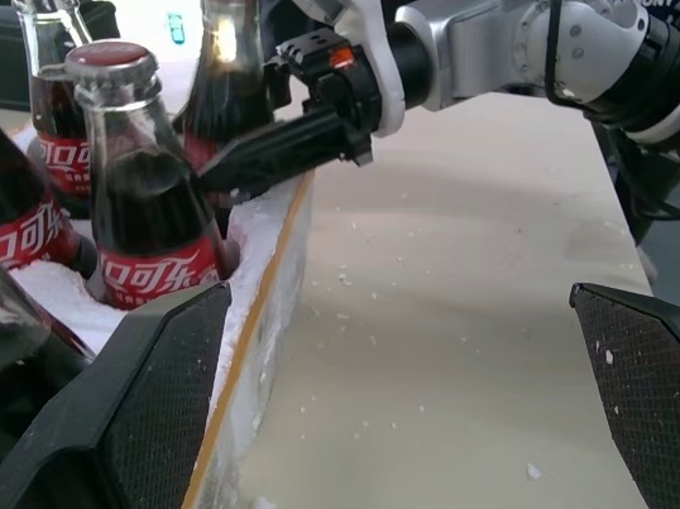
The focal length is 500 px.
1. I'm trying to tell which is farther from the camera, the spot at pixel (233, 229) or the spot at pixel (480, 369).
The spot at pixel (480, 369)
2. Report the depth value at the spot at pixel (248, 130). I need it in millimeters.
Approximately 257 millimetres
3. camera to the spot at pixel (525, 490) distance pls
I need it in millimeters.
Approximately 244 millimetres
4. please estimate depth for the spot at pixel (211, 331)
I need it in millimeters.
Approximately 93 millimetres
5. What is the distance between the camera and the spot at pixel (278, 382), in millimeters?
Approximately 287 millimetres
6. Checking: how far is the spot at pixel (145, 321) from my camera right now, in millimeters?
Approximately 76 millimetres
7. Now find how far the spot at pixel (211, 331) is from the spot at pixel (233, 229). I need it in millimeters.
Approximately 154 millimetres
